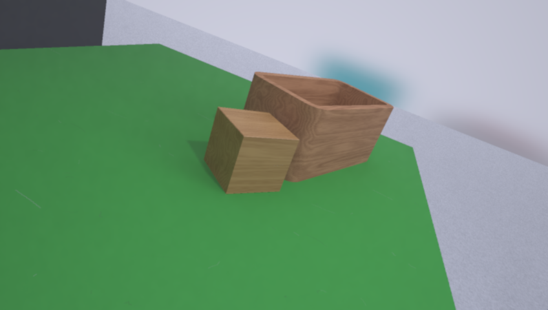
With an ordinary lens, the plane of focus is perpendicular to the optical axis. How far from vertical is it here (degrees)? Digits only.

24

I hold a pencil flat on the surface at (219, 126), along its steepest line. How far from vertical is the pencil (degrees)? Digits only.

0

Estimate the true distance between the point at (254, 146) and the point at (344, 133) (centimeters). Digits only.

13.0

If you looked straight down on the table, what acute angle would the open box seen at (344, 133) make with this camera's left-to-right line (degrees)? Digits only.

47

